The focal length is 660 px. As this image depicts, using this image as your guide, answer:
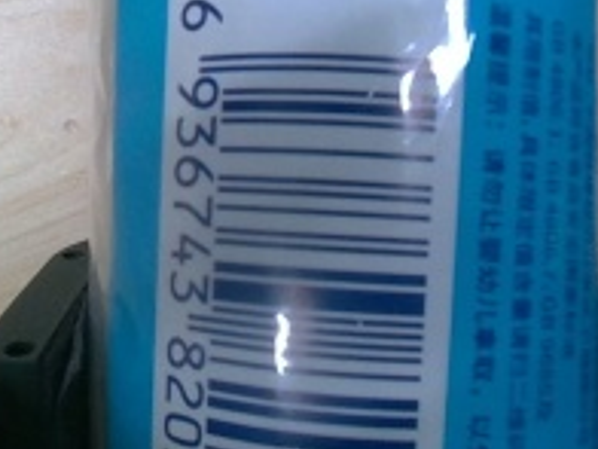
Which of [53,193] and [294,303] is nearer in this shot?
[294,303]

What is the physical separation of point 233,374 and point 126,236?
0.018 metres

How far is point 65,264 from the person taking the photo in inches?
3.52

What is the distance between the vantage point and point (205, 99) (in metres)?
0.061

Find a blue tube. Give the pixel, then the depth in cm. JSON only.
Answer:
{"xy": [361, 178], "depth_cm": 5.9}

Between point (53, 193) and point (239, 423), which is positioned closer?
point (239, 423)

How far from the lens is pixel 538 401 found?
6.4cm

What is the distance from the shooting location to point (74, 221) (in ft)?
0.602

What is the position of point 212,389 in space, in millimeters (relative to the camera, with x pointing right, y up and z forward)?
(-8, -15, 61)

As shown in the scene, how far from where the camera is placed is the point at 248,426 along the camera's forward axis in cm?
6.0

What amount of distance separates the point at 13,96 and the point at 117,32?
123mm

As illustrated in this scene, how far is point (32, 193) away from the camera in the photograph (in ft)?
0.586

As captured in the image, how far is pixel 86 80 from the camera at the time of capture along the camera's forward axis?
180mm

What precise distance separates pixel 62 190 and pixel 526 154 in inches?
5.79

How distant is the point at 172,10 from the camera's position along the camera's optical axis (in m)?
0.062

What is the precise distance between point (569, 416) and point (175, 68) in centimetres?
5.1

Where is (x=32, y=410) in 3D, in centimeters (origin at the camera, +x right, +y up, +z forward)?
(-2.8, -2.0, 6.8)
